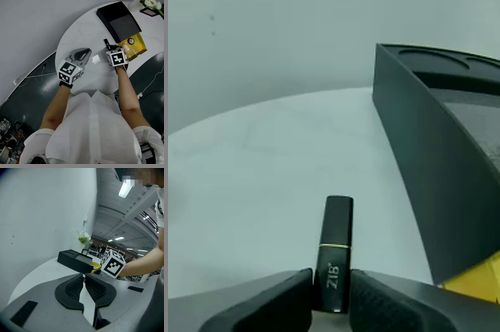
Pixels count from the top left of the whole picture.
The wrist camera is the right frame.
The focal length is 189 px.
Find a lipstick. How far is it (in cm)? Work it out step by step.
Location: (334, 253)
Edge pixels: (317, 253), (349, 254)
Size in pixels = sqrt((349 - 317)^2 + (254 - 253)^2) = 32 px
Physical size ≈ 2.1 cm
Depth = focal length * physical size / size in pixels = 189 * 2.1 / 32 = 12.4 cm
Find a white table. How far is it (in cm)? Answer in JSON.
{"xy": [208, 175], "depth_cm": 18.3}
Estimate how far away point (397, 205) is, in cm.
14.9
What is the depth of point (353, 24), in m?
0.239
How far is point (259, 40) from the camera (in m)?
0.251
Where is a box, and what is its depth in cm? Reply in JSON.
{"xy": [473, 164], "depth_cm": 7.4}
